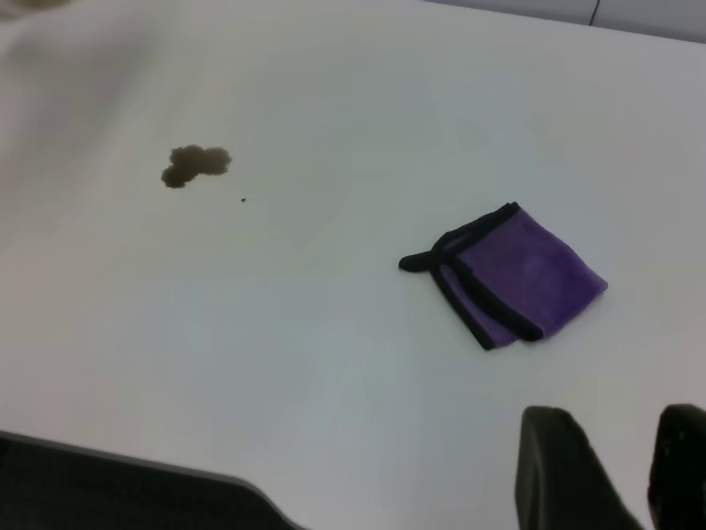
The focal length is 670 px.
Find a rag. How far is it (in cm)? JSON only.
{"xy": [514, 274], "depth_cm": 54.9}
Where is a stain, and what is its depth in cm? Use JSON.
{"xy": [195, 163], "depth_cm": 62.1}
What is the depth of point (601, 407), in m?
0.50
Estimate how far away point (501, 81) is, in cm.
68.9
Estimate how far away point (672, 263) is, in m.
0.57
